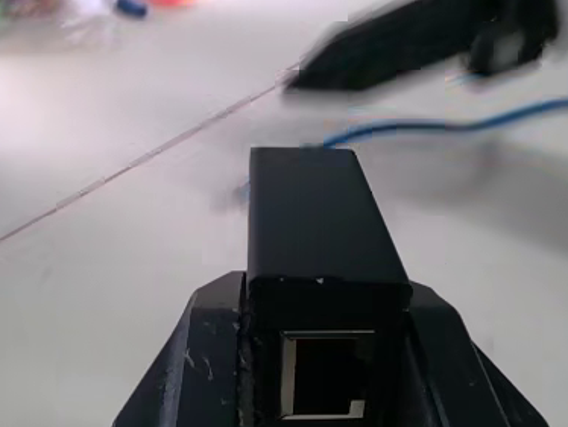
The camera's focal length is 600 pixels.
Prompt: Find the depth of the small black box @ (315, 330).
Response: 0.073 metres

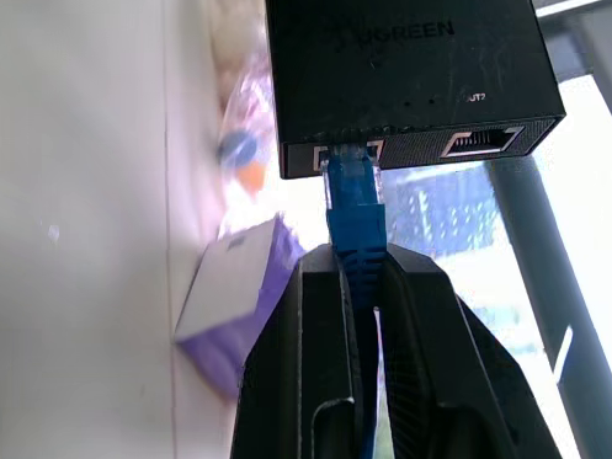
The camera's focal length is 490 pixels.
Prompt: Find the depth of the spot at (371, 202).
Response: 0.093 metres

